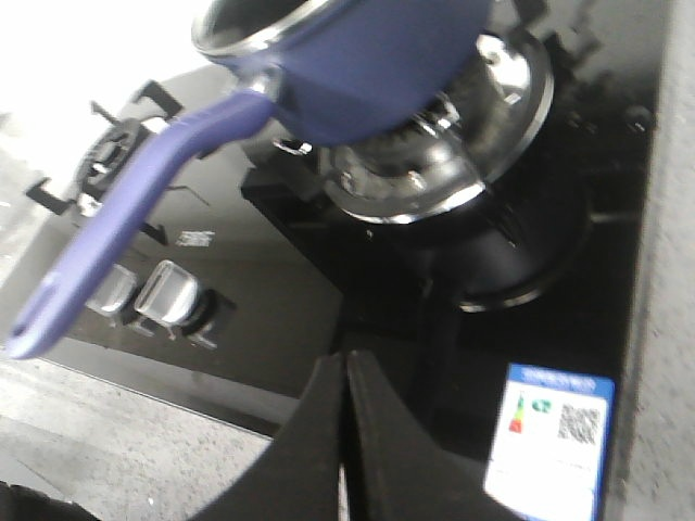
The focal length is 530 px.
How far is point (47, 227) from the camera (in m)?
0.73
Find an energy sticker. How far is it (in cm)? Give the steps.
Location: (548, 429)
Edge pixels: (493, 437), (605, 455)
Span in pixels = √((605 - 493)² + (455 - 437)²) = 113 px
Real span ≈ 4.7 cm
Distance = focal length · real span / span in pixels = 530 · 4.7 / 113 = 22.0 cm
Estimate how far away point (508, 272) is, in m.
0.29
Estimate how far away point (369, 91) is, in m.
0.27
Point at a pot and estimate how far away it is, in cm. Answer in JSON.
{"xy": [369, 55], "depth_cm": 25.1}
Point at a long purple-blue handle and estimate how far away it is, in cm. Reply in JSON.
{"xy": [121, 228], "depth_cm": 21.9}
